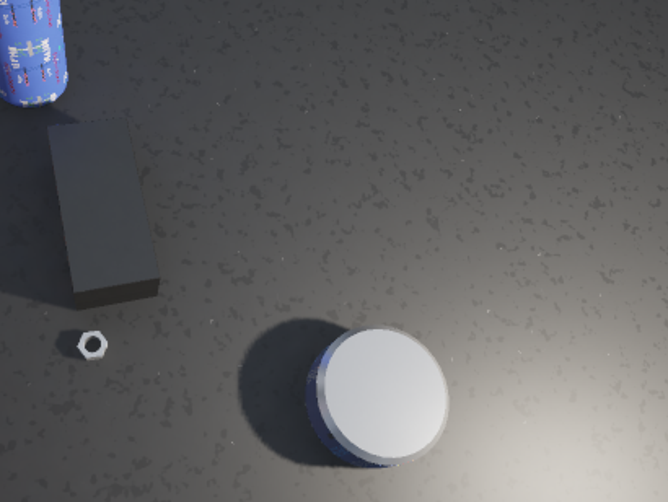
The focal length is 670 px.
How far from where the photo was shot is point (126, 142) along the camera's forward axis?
424 mm

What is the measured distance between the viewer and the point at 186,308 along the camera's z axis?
1.423 feet

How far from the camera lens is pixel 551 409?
486 mm

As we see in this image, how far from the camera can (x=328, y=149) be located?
513mm

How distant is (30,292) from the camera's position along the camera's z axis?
0.406 metres

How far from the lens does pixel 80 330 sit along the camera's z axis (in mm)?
408

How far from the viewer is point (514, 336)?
499 mm

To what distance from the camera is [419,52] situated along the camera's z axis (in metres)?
0.575

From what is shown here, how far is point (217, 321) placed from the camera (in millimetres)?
437
